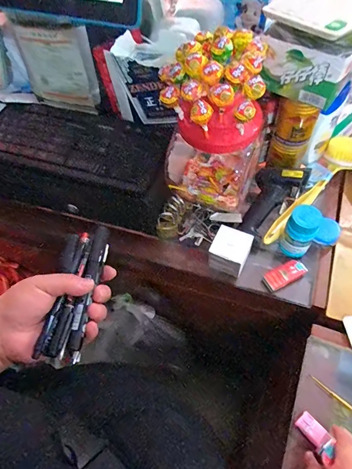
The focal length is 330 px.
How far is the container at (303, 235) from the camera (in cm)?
53.8
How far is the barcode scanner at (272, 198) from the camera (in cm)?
59.3
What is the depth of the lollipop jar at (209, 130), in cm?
49.5
